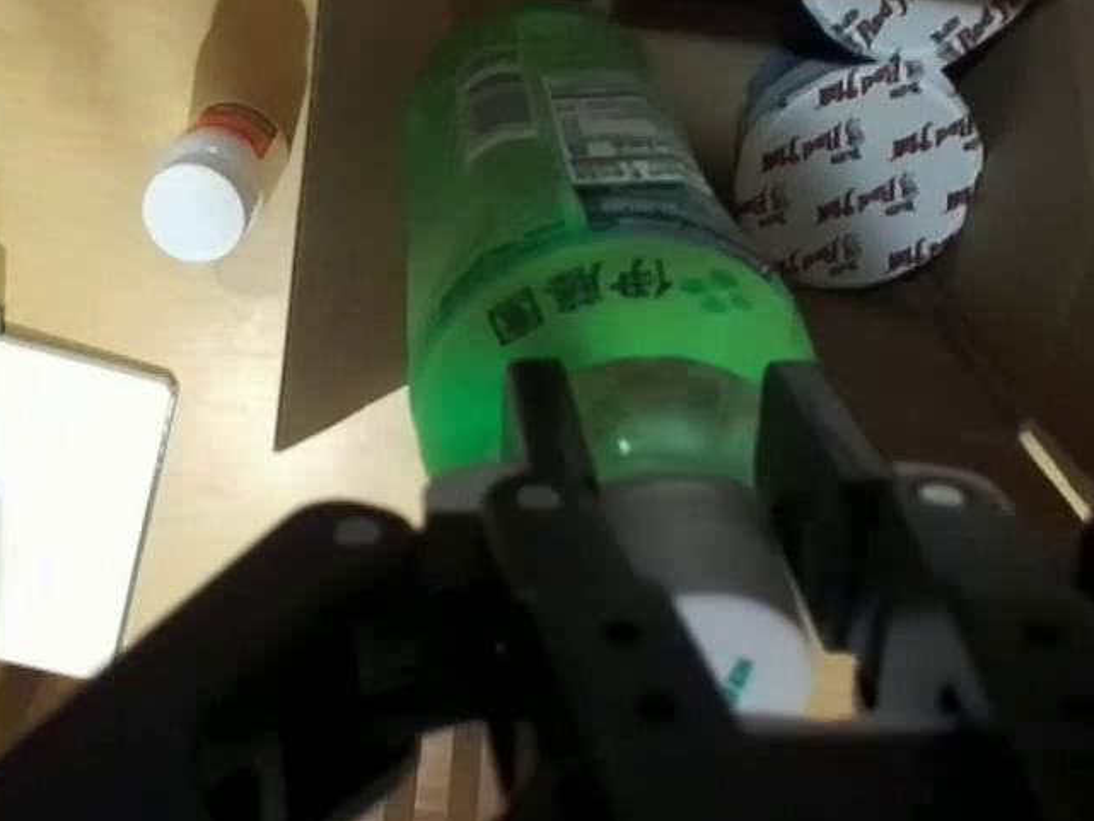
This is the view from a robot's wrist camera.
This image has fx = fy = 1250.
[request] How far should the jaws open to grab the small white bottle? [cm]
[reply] 4.2
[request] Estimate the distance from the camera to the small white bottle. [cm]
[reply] 51.6
